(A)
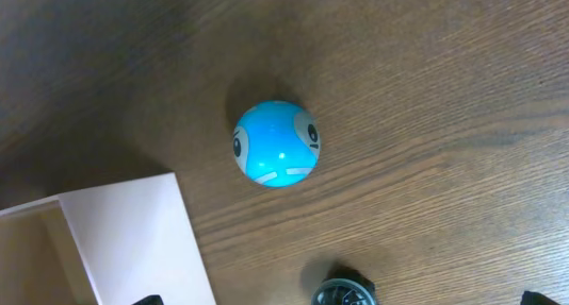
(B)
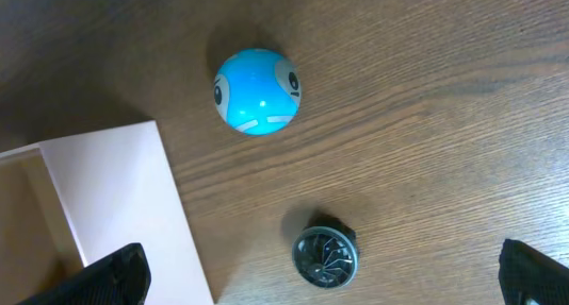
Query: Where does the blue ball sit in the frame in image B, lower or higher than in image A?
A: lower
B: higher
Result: B
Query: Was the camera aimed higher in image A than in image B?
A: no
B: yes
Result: B
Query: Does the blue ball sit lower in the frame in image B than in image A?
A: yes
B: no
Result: B
